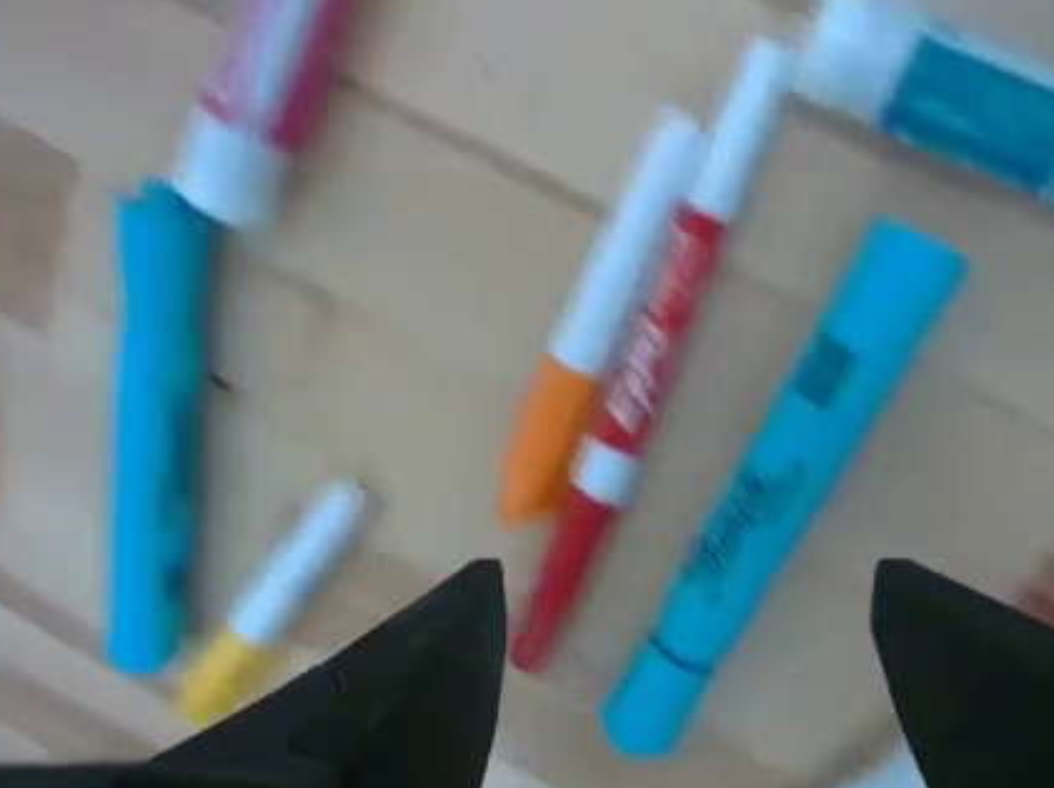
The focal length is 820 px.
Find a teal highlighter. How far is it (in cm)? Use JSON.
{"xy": [905, 271], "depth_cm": 13.5}
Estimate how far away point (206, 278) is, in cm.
18.1
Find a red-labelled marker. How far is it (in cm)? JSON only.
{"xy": [749, 113], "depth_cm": 14.1}
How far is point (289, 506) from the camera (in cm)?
19.9
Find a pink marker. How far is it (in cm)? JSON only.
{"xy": [261, 103], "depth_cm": 15.4}
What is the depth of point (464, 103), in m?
0.160
